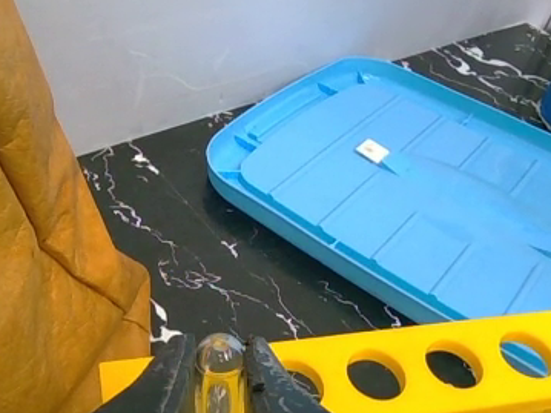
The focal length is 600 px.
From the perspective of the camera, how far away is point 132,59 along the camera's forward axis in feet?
1.362

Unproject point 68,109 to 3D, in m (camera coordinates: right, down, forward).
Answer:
(-0.140, -0.065, 0.403)

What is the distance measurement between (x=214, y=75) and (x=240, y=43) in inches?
1.22

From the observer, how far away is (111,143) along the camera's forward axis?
0.443 m

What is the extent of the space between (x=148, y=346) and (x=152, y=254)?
76 mm

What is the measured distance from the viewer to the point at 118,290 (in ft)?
0.869

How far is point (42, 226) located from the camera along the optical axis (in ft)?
0.705

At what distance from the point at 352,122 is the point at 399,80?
86 mm

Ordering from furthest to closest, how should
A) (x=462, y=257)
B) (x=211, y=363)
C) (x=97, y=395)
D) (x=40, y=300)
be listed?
(x=462, y=257) > (x=97, y=395) > (x=40, y=300) > (x=211, y=363)

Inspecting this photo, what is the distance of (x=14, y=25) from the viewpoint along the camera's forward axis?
0.593 feet

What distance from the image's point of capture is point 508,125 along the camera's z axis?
1.704 feet

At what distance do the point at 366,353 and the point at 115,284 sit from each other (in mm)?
114

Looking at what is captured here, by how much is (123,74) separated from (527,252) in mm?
298

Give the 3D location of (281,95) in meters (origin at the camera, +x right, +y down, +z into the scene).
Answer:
(0.004, -0.088, 0.499)

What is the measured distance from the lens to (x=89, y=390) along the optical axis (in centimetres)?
24.9

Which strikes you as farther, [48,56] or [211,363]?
[48,56]

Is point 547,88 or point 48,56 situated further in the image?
point 547,88

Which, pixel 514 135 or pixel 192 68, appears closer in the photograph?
pixel 192 68

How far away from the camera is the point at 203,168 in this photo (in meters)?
0.441

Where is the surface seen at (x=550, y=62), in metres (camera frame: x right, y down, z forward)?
(0.282, -0.146, 0.660)

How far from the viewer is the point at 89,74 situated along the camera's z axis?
0.400 metres

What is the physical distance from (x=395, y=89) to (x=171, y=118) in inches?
8.11

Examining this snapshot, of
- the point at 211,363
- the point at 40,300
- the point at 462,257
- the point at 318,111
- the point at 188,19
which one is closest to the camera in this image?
the point at 211,363
